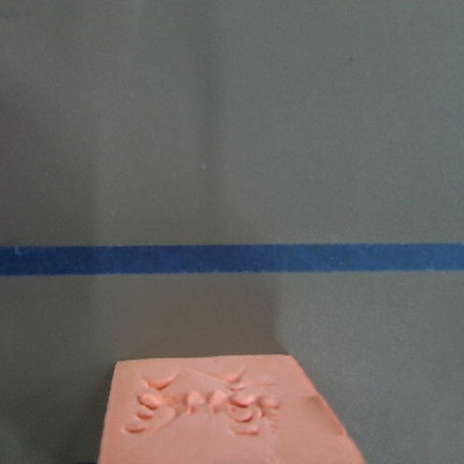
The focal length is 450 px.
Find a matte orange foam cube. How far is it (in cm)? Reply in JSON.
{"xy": [221, 410], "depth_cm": 12.4}
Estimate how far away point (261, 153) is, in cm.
14.8
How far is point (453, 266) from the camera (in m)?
0.160
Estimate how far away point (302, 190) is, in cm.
15.2
